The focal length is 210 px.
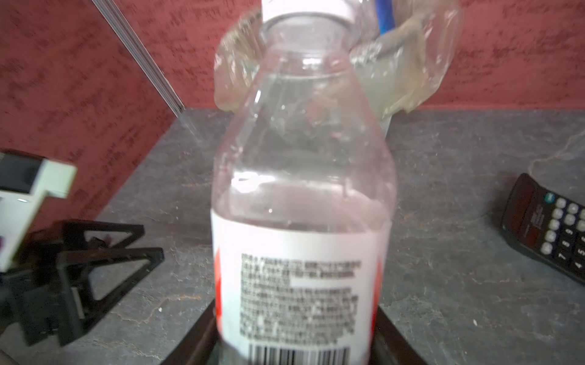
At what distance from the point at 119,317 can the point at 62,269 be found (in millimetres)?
333

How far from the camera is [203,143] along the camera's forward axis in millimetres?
643

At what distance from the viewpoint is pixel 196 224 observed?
1.565ft

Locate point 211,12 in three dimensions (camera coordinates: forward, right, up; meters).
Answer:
(0.518, -0.195, 0.390)

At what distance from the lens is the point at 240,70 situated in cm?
24.5

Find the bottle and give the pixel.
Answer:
[301, 189]

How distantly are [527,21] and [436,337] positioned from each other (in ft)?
1.762

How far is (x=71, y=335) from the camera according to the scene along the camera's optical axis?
16.4 cm

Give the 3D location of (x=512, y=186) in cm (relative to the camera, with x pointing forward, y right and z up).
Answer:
(37.5, 40.8, -1.5)

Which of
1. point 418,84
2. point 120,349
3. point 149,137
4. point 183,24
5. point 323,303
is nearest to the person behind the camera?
point 323,303

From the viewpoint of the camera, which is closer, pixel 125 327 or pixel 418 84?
pixel 418 84

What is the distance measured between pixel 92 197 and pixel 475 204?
939 millimetres

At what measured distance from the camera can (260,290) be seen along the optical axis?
5.8 cm

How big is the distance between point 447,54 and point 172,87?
2.748 feet

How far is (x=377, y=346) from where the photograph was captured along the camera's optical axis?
64 mm

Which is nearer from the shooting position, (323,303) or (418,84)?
(323,303)

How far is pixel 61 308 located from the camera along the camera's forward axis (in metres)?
0.161

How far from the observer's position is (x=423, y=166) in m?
0.436
